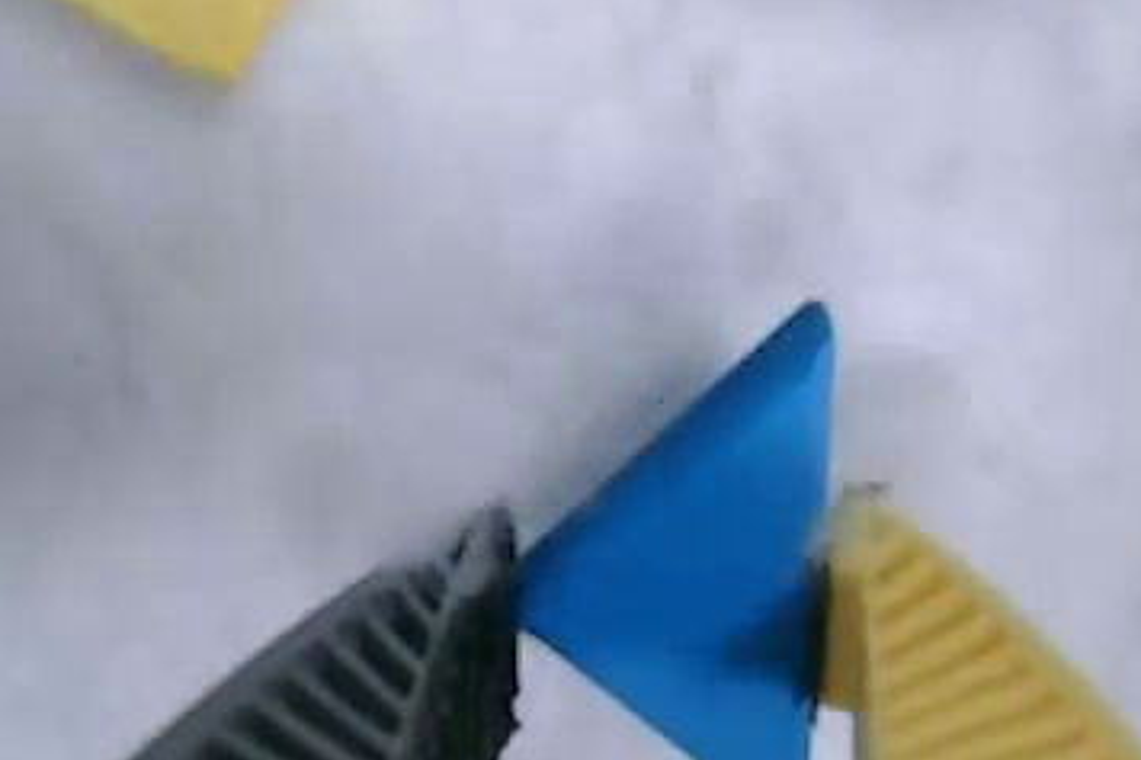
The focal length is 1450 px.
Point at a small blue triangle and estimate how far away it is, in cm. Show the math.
Position in the image: (671, 588)
Endpoints: (530, 555), (812, 569)
Apparent span = sqrt((812 - 530)^2 + (569 - 555)^2) = 282 px
Physical span: about 2.3 cm
Distance from the camera = focal length * physical span / apparent span = 1450 * 2.3 / 282 = 11.8 cm
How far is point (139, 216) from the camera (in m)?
0.12
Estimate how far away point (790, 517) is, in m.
0.11
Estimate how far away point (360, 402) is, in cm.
12.4
